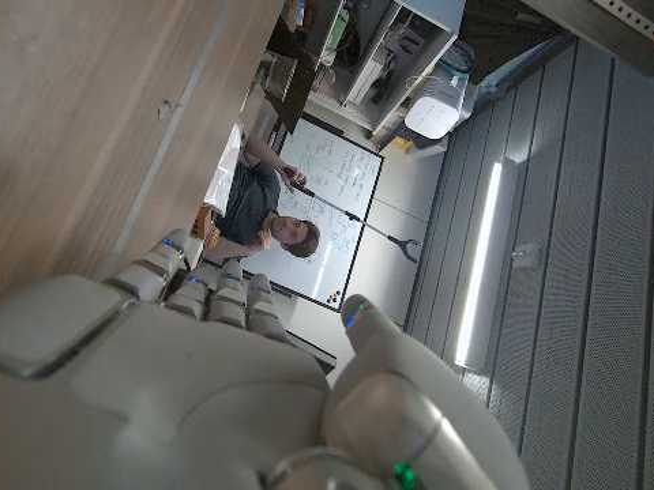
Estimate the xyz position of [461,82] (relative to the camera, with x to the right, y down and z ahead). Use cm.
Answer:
(85.4, -97.9, 213.3)

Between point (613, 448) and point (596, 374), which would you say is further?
point (596, 374)

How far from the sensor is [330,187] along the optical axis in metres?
2.309

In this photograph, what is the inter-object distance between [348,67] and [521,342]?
2011mm

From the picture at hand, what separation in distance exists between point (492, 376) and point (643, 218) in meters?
0.909

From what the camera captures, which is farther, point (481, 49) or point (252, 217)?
point (481, 49)

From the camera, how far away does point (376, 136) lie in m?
2.701

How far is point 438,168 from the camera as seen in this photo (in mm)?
2970

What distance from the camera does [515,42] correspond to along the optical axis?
7.268 ft

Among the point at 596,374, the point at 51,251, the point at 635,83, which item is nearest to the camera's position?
the point at 51,251

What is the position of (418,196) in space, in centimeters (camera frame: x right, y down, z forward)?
(80.1, -39.7, 286.0)

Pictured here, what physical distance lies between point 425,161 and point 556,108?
101.4 centimetres

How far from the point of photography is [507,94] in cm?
252.3

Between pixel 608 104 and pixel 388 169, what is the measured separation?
1364mm

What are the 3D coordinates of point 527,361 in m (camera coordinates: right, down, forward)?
(0.960, 0.527, 1.605)

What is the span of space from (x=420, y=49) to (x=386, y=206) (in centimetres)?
107.9

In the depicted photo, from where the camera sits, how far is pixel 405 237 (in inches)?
108.41

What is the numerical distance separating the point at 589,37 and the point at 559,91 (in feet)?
2.217

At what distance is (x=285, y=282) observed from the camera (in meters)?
2.072

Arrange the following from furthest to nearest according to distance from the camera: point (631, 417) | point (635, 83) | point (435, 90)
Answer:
point (435, 90) → point (635, 83) → point (631, 417)

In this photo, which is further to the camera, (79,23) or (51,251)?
(51,251)

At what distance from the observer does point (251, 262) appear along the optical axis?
6.613 feet

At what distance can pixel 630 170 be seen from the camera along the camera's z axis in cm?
153.7
